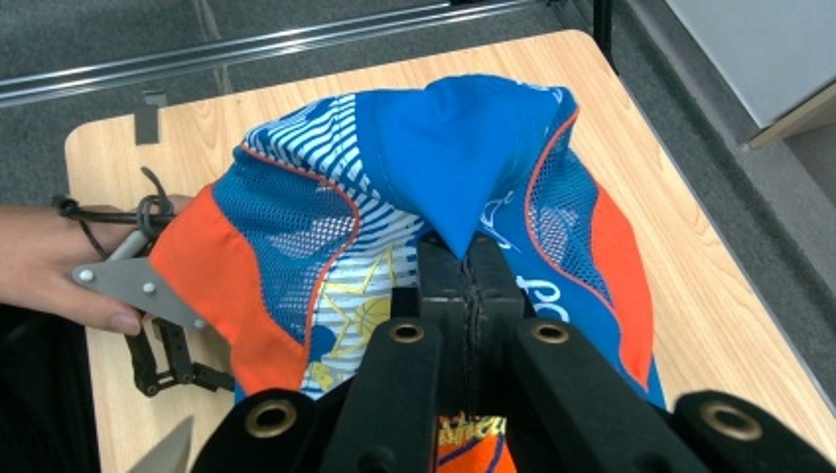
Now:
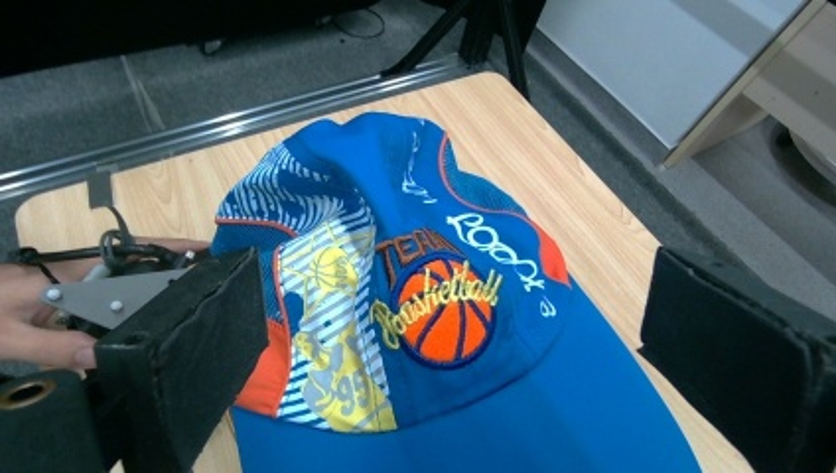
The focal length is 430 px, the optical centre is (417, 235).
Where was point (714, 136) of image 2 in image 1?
[819, 119]
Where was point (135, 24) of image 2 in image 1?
out of view
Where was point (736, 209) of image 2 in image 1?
[821, 206]
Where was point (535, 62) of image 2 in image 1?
[626, 5]
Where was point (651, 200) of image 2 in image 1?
[724, 182]
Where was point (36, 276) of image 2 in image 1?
[77, 232]
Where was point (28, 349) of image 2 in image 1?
[65, 307]
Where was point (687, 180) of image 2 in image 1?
[771, 165]
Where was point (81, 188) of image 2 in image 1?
[128, 120]
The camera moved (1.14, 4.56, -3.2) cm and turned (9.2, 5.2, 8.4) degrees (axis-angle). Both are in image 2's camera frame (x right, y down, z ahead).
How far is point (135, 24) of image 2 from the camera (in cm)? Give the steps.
In image 1: out of view, so can't triangulate
Estimated depth: about 119.0 cm
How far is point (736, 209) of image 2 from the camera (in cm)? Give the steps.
In image 1: (821, 206)
Lens distortion: small
Without the rotation = (821, 206) rotated by (-9.2, -5.2, -8.4) degrees = (748, 223)
Disparity in y = 223 - 209 = 14 px
Pixels from centre = 223 - 235 = -12 px
Depth = (focal length * move down - pixels from centre * move ahead) / disparity = (430 * 4.56 - (-12) * (-3.2)) / 14 = (1960.8 - 38.4) / 14 = 1922.4 / 14 = 137.3 cm
